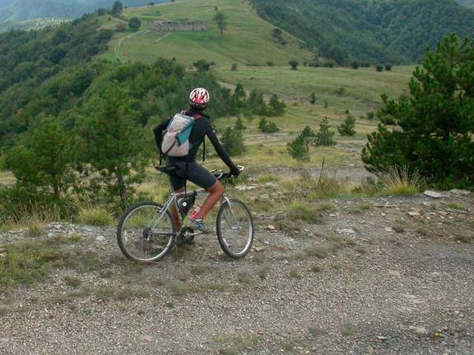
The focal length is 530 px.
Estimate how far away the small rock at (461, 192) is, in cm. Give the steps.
Edges: (448, 191), (471, 193)
Physical size ≈ 39.1 cm
Size in pixels = √((471 − 448)² + (193 − 191)²) = 23 px
Distance = focal length × physical size ÷ size in pixels = 530 × 39.1 ÷ 23 = 901.0 cm
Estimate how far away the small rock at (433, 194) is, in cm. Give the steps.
Edges: (423, 191), (443, 196)
Physical size ≈ 35.5 cm
Size in pixels = √((443 − 423)² + (196 − 191)²) = 21 px
Distance = focal length × physical size ÷ size in pixels = 530 × 35.5 ÷ 21 = 896.0 cm
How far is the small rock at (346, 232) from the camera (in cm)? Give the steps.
Edges: (337, 231), (355, 231)
Physical size ≈ 25.3 cm
Size in pixels = 355 − 337 = 18 px
Distance = focal length × physical size ÷ size in pixels = 530 × 25.3 ÷ 18 = 744.9 cm
